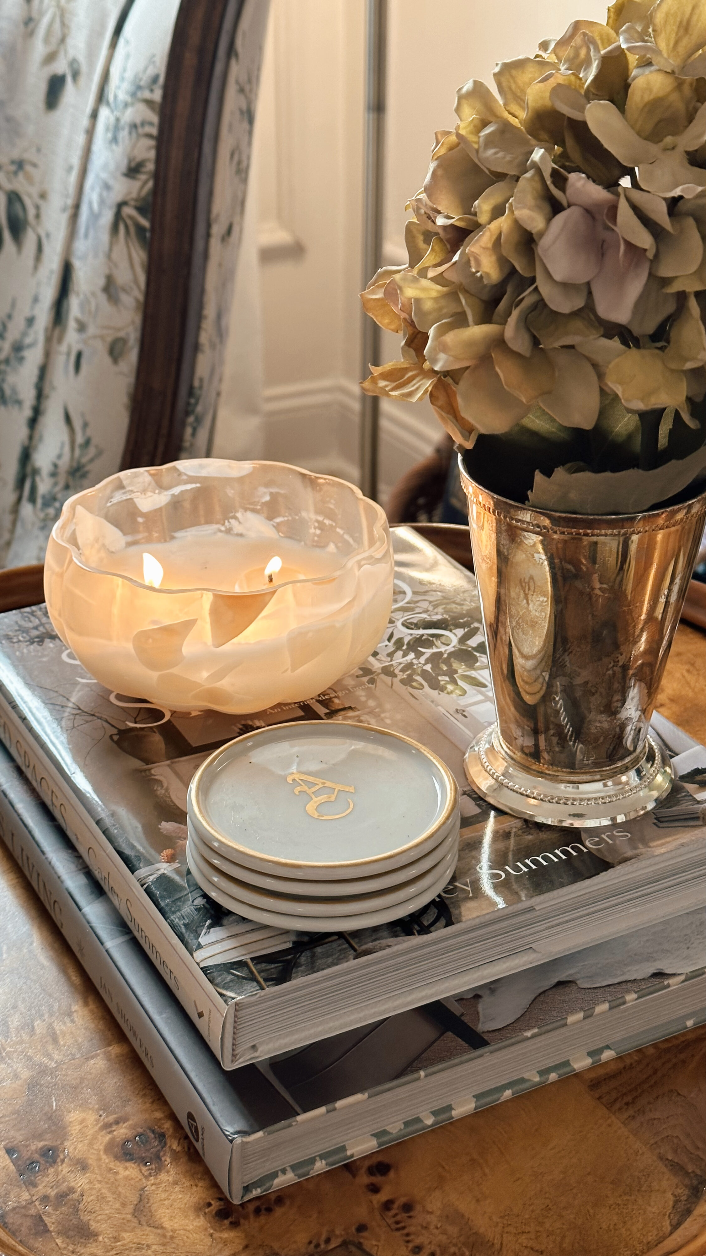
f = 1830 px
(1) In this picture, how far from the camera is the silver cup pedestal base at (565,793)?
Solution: Approximately 72.9 cm.
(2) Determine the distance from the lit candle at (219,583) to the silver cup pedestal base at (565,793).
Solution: roughly 21.1 cm
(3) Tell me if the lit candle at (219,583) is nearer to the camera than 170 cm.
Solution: yes
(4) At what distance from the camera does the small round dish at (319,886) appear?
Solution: Roughly 65.1 cm.
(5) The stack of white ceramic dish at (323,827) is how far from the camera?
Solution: Around 67.4 cm.
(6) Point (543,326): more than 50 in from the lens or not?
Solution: no
